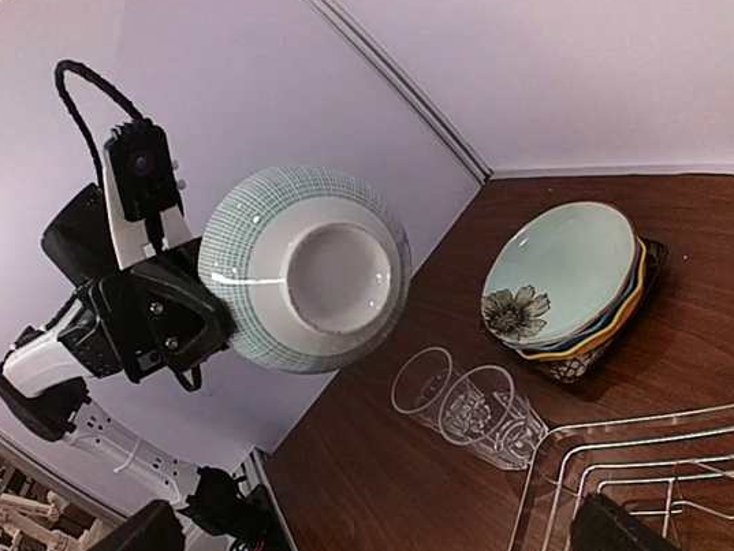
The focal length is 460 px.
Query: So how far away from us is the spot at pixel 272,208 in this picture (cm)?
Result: Approx. 19.5 centimetres.
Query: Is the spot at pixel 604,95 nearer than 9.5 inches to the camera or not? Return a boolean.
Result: False
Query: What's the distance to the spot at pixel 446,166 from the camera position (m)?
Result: Approx. 0.918 metres.
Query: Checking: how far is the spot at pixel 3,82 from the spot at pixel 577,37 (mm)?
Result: Approx. 886 millimetres.
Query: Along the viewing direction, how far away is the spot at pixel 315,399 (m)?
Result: Approx. 0.859 metres.
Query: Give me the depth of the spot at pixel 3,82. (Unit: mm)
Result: Approx. 572 millimetres.
